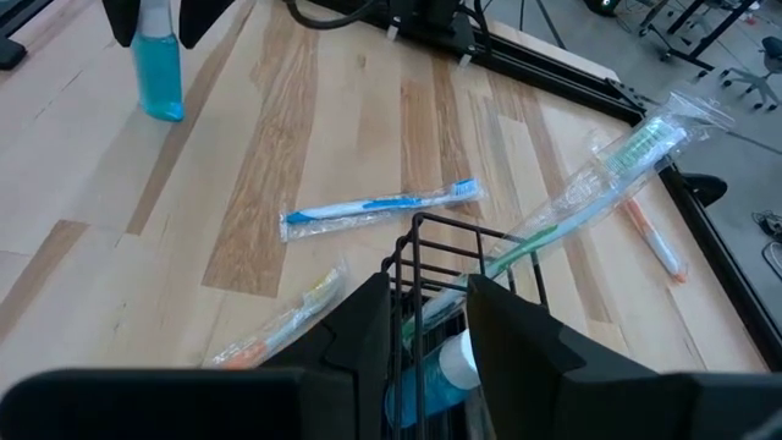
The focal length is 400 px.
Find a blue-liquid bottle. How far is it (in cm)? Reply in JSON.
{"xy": [155, 44], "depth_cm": 26.1}
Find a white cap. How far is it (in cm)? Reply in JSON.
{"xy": [457, 361], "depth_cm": 16.8}
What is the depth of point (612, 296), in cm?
37.6
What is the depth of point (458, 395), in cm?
17.6
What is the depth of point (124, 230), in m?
0.245
